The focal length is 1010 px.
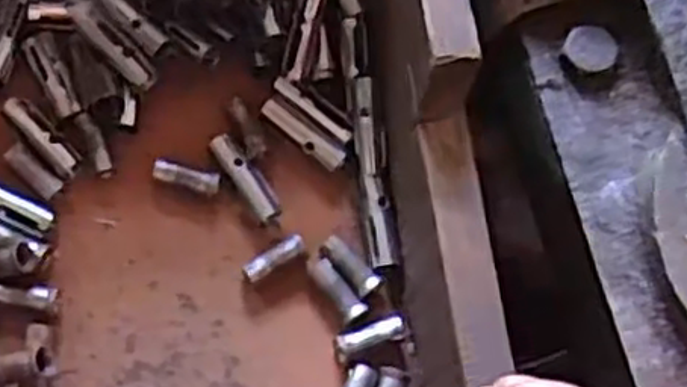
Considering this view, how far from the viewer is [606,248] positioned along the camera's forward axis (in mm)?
359

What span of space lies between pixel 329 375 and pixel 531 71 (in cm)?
13.2

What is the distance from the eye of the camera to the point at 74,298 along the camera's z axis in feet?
1.181

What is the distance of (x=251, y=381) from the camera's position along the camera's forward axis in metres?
0.362

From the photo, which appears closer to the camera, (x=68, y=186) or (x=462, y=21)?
(x=462, y=21)

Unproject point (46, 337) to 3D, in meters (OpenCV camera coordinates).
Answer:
(-0.104, 0.051, 0.346)

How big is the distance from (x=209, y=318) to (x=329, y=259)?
0.160ft

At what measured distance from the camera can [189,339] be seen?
363 mm

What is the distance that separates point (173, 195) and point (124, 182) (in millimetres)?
19

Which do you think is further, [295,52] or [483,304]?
[295,52]

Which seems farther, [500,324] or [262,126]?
[262,126]

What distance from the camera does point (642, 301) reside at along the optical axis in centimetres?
35.1

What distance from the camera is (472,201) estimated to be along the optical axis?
0.336 meters

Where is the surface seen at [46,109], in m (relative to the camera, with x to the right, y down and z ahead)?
(-0.111, -0.032, 0.370)

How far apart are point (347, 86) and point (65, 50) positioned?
10.8 cm

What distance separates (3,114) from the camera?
1.206 feet

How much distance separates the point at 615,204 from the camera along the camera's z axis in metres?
0.361

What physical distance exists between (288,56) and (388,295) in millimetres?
98

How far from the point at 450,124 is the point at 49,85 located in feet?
0.493

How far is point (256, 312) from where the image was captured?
1.212ft

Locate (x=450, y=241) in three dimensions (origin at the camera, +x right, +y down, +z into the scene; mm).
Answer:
(34, 15, 332)
